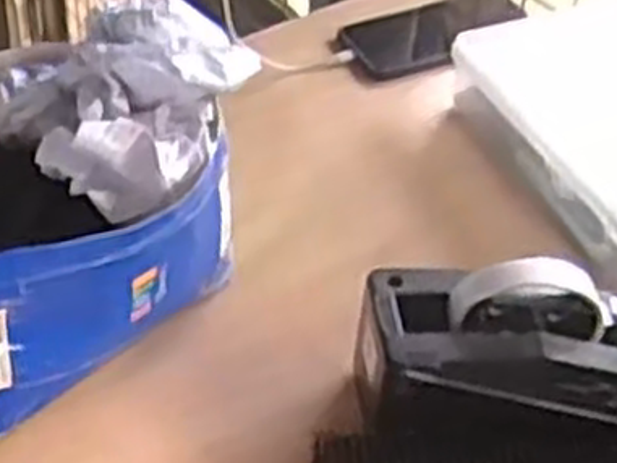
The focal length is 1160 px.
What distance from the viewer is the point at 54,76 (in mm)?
766

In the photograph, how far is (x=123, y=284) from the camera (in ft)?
2.287

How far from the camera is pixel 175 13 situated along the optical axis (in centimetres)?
73.3

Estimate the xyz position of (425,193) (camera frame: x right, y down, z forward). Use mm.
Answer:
(87, -30, 947)

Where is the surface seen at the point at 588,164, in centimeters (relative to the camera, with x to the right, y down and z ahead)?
(18.7, -4.7, 85.8)

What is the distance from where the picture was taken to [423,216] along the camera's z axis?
0.918m

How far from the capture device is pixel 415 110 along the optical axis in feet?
3.277

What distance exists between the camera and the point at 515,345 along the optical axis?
2.251ft

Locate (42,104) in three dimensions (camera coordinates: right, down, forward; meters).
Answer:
(-0.176, -0.085, 0.759)

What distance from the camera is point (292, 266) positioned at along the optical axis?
0.861 m

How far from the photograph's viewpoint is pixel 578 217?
0.878 m

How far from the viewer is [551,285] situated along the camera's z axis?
2.303 feet
